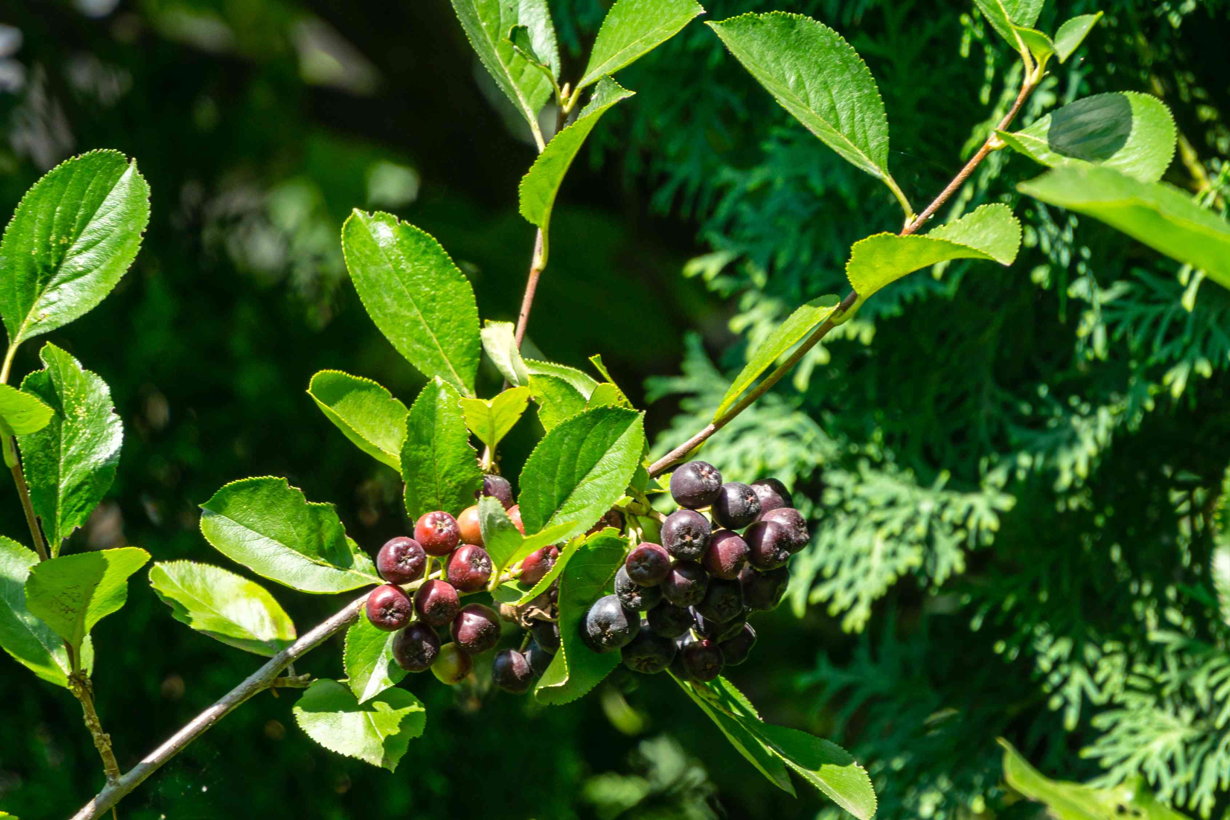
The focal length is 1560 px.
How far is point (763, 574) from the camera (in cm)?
32.4
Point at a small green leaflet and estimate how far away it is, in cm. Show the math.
Pixel: (70, 444)
Opposite edges: (53, 557), (70, 355)
Size in pixels = √((70 - 53)² + (557 - 355)²) = 203 px
True size ≈ 4.3 cm
Depth = focal length · true size / size in pixels = 1560 · 4.3 / 203 = 33.0 cm
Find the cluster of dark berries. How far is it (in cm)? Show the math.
Pixel: (701, 577)
Opposite edges: (628, 665), (780, 483)
Size in pixels = √((780 - 628)² + (665 - 483)²) = 237 px
True size ≈ 4.8 cm
Depth = focal length · true size / size in pixels = 1560 · 4.8 / 237 = 31.6 cm
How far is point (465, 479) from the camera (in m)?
0.321
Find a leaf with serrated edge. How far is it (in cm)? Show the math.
Pixel: (1104, 135)
Opposite edges: (999, 135), (1177, 134)
Size in pixels = √((1177 - 999)² + (135 - 134)²) = 178 px
True size ≈ 3.5 cm
Depth = focal length · true size / size in pixels = 1560 · 3.5 / 178 = 30.7 cm
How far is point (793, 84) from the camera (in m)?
0.322
